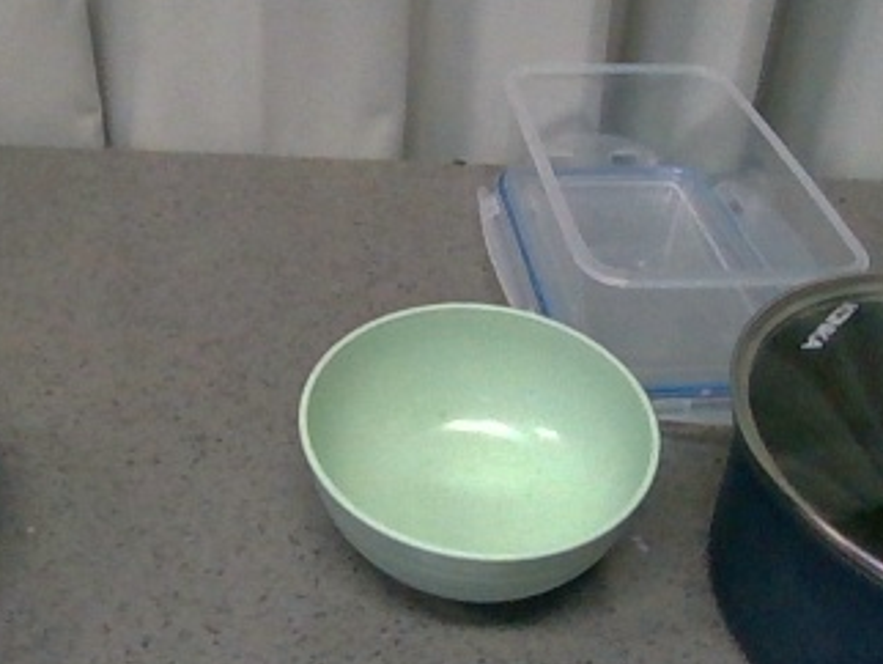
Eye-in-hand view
Operator: Is the green bowl located at (x=481, y=443) located left or right of the gripper in the camera view?
Robot: right
Operator: up or down in the image to move the gripper toward the green bowl located at (x=481, y=443)?
Robot: down
